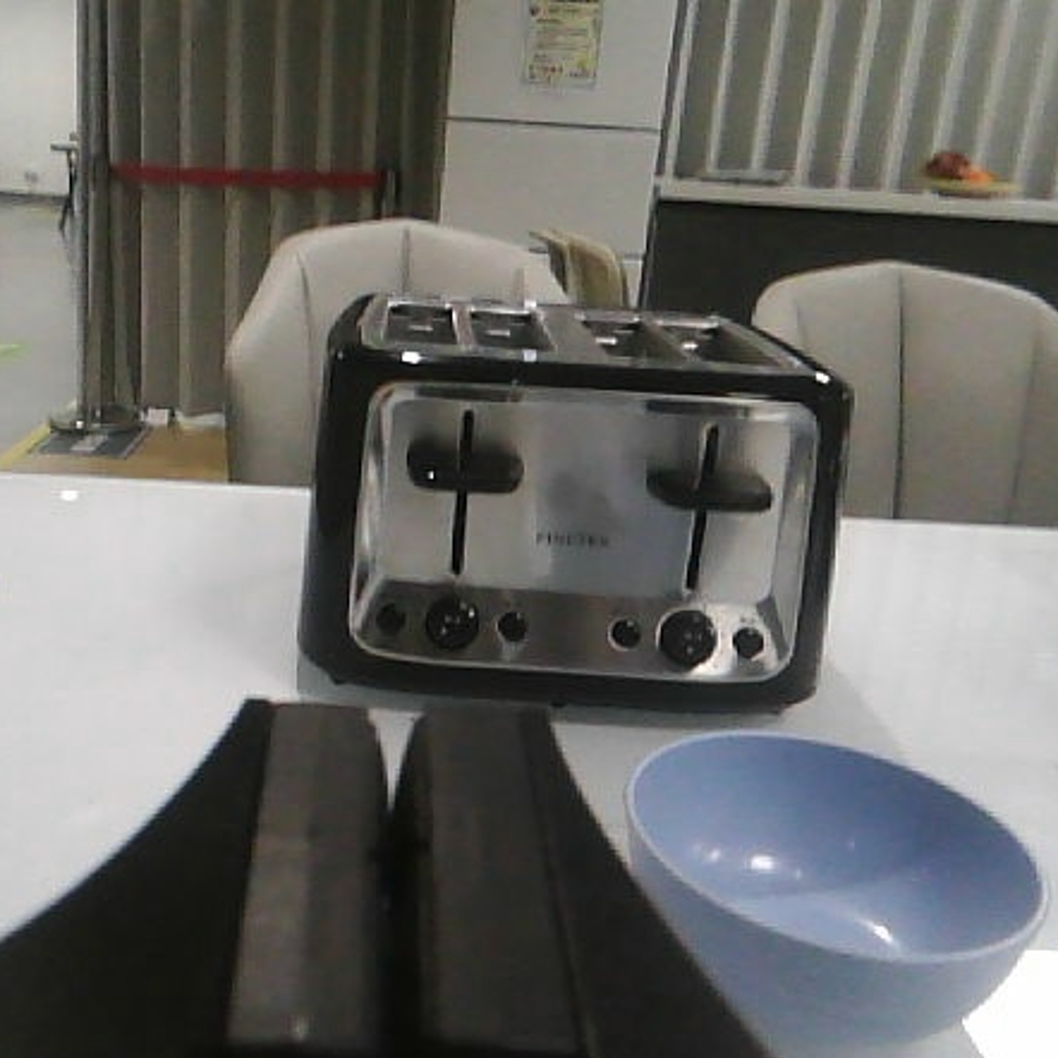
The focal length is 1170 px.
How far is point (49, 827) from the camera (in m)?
0.47
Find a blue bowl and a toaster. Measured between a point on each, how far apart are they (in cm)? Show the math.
Blue bowl: pixel (843, 891), depth ≈ 44.6 cm
Toaster: pixel (573, 503), depth ≈ 56.4 cm
Offset across the image ≈ 17.0 cm
Depth offset = 56.4 - 44.6 = 11.8 cm
Straight-line distance = √(offset across the image² + depth offset²) = √(17.0² + 11.8²) = 20.7 cm
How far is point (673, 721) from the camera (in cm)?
59.6
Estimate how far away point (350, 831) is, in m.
0.09
